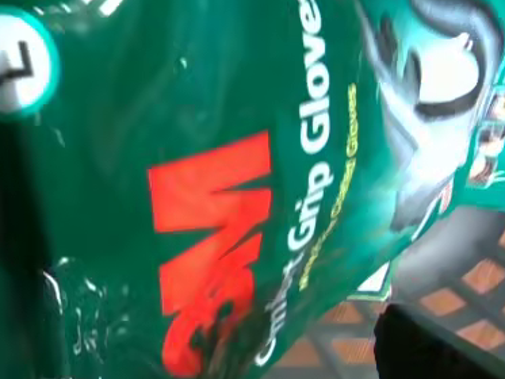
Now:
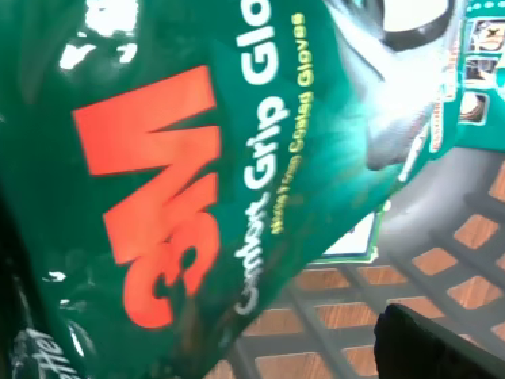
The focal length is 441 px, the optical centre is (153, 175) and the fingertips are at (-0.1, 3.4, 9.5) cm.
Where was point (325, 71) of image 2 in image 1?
[368, 139]
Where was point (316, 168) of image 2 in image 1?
[348, 230]
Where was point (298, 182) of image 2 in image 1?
[330, 242]
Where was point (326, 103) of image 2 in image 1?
[367, 170]
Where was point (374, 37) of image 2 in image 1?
[411, 107]
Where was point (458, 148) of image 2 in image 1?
[463, 206]
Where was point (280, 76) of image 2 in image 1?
[331, 144]
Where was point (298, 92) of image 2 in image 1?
[345, 160]
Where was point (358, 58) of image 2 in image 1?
[397, 128]
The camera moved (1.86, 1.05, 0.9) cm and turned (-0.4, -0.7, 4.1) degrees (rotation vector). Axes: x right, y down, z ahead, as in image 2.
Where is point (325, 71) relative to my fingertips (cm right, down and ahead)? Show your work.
In image 1: (368, 139)
Lens distortion: small
With the camera's turn undone = (368, 139) rotated by (0.4, 0.7, -4.1) degrees = (372, 120)
Shift in y = 120 − 71 = 49 px
Pixels from centre = 120 − 175 = -55 px
Depth = (focal length × move down − pixels from centre × move ahead) / shift = (441 × 1.05 − (-55) × 0.9) / 49 = (463.05 − (-49.5)) / 49 = 512.55 / 49 = 10.5 cm
Right of the camera = (x − centre x) × depth / focal length = (325 − 153) × 10.5 / 441 = 4.1 cm
Down from the camera = (y − centre y) × depth / focal length = (71 − 175) × 10.5 / 441 = -2.5 cm
From the fingertips = (right, down, depth) − fingertips = (4.1, -2.5, 10.5) − (-0.1, 3.4, 9.5) = (4.2, -5.9, 1.0) cm
Between the fingers? no
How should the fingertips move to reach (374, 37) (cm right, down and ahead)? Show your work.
In image 1: (411, 107)
Lens distortion: small
With the camera's turn undone = (411, 107) rotated by (0.4, 0.7, -4.1) degrees = (413, 85)
Shift in y = 85 − 37 = 48 px
Pixels from centre = 85 − 175 = -90 px
Depth = (focal length × move down − pixels from centre × move ahead) / shift = (441 × 1.05 − (-90) × 0.9) / 48 = (463.05 − (-81)) / 48 = 544.05 / 48 = 11.3 cm
Right of the camera = (x − centre x) × depth / focal length = (374 − 153) × 11.3 / 441 = 5.7 cm
Down from the camera = (y − centre y) × depth / focal length = (37 − 175) × 11.3 / 441 = -3.5 cm
From the fingertips = (right, down, depth) − fingertips = (5.7, -3.5, 11.3) − (-0.1, 3.4, 9.5) = (5.8, -6.9, 1.8) cm
Between the fingers? no
